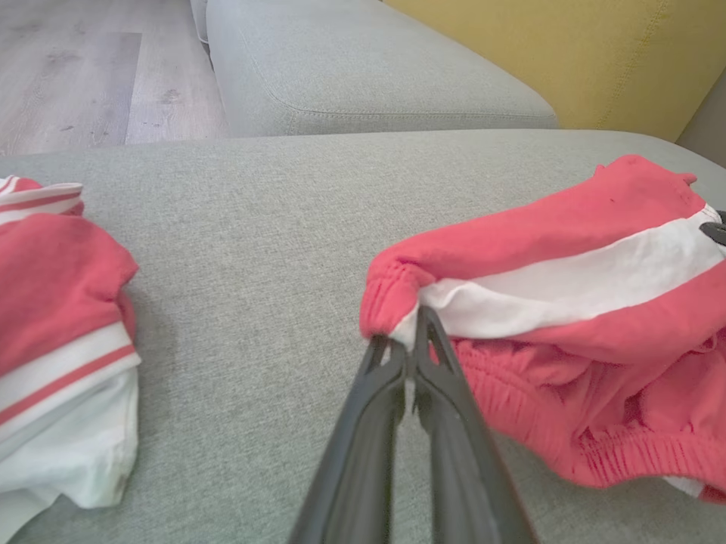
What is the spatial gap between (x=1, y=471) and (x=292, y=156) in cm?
26.2

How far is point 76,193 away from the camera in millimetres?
210

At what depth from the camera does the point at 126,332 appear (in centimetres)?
15.6

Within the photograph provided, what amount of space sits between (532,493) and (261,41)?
802mm

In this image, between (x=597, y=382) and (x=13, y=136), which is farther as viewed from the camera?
(x=13, y=136)

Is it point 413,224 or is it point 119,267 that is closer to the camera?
point 119,267

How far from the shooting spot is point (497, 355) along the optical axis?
0.11 metres

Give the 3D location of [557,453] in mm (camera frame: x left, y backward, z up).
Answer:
(-68, -119, -64)

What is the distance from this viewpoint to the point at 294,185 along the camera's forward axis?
278 mm

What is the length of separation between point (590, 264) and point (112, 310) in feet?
0.63

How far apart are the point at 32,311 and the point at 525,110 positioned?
0.72 meters

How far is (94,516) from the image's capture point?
0.12 meters

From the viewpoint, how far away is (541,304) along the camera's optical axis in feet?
0.39

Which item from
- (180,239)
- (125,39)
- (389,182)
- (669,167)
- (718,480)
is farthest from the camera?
(125,39)

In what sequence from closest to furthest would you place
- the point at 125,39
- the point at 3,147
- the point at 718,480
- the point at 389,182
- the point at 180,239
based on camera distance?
the point at 718,480 < the point at 180,239 < the point at 389,182 < the point at 3,147 < the point at 125,39

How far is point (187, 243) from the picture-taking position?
0.22 metres

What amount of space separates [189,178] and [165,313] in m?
0.13

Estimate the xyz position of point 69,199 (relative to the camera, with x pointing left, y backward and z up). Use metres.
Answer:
(0.152, -0.208, 0.038)

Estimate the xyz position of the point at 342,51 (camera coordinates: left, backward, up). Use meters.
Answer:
(0.033, -0.656, 0.382)

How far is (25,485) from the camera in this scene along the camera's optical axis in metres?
0.12

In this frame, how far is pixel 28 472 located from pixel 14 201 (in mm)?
121

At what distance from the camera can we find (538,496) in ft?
0.45

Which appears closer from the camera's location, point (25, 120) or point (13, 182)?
point (13, 182)
